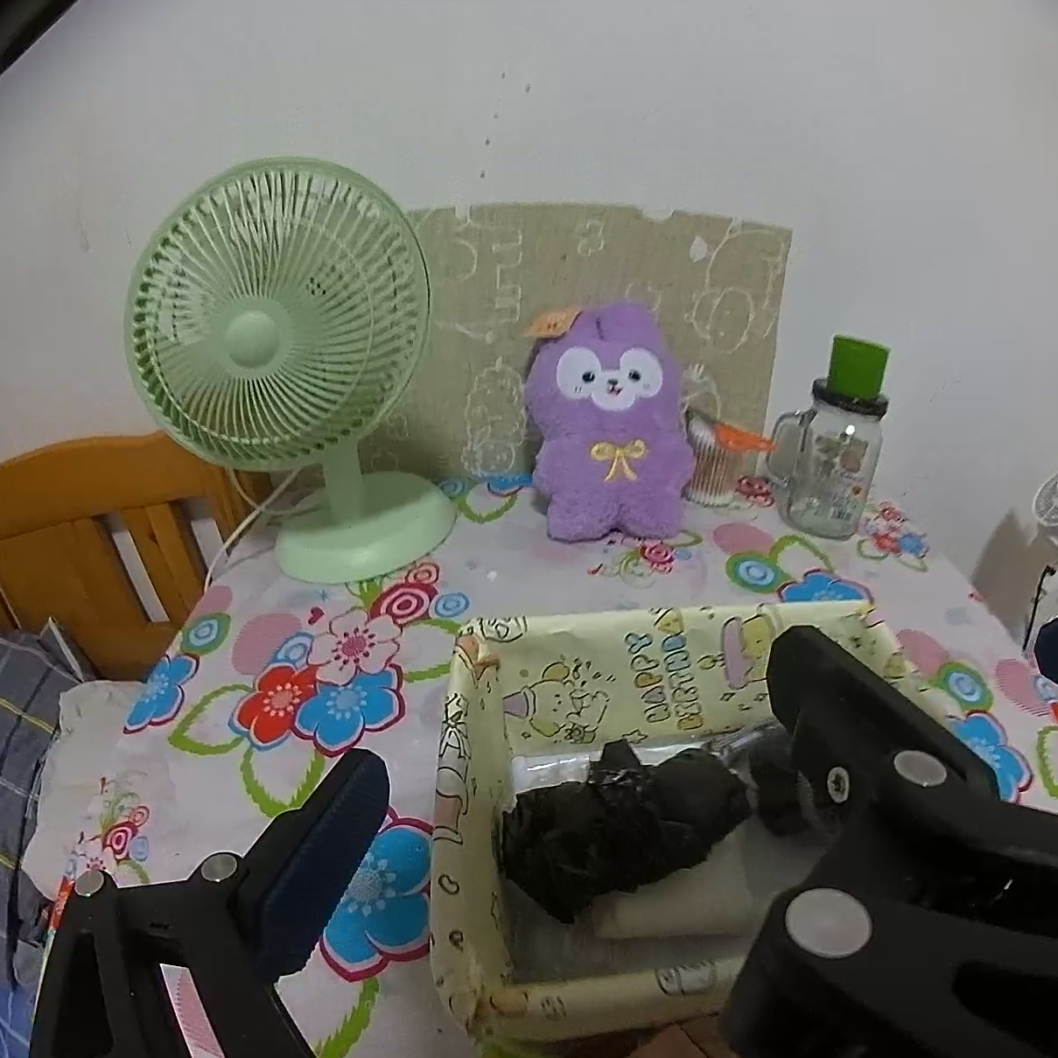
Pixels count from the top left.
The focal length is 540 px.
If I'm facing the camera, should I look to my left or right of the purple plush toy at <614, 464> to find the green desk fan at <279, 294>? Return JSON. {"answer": "right"}
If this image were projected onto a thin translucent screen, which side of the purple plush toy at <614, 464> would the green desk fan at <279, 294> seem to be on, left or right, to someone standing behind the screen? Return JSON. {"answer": "right"}
